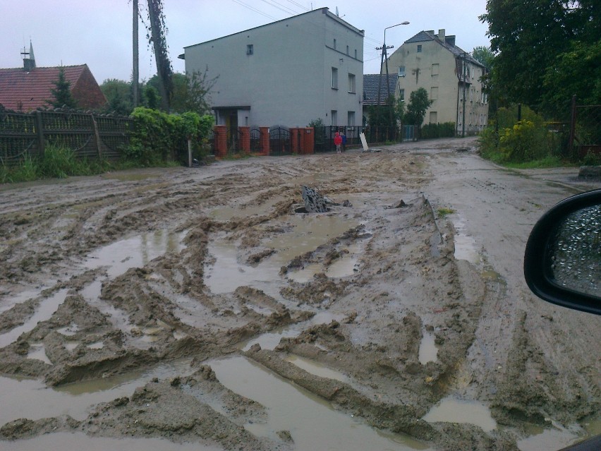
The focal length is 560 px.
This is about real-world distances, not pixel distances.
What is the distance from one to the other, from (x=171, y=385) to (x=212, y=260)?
3946mm

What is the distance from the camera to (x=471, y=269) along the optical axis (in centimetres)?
640

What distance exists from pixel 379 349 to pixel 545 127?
18795mm

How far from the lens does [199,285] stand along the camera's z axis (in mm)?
6312

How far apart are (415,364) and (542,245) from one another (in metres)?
2.13

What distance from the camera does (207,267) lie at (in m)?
7.23

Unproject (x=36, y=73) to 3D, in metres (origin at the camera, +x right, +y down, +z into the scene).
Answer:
(-16.63, -9.59, 35.38)

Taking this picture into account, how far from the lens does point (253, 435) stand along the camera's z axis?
10.3ft

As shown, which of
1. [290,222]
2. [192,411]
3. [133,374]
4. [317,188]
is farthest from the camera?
[317,188]

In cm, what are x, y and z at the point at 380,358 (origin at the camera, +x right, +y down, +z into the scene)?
(58, 96, 408)

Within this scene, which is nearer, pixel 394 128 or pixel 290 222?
pixel 290 222

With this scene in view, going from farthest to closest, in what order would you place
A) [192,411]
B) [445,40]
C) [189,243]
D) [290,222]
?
[445,40], [290,222], [189,243], [192,411]

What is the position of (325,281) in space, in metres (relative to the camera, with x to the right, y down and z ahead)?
(0.28, 0.64, 6.34)

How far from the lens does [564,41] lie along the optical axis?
2000 cm

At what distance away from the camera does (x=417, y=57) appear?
6975cm

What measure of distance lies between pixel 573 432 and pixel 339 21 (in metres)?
41.5

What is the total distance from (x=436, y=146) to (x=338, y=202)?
3273 cm

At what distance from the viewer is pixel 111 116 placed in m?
20.3

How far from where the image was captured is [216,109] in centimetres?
4206

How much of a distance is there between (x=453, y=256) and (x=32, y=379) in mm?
4869

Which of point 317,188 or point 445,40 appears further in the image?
point 445,40

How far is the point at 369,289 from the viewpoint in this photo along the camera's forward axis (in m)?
6.00

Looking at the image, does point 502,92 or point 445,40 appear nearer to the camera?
point 502,92
